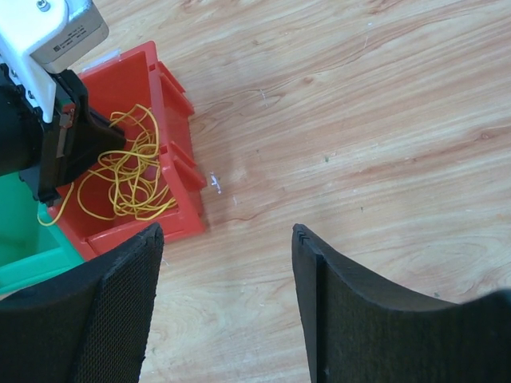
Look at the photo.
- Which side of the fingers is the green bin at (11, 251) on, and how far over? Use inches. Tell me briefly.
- Just about 9.6in to the left.
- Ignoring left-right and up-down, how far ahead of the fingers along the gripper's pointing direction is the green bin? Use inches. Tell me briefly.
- Around 4.1in to go.
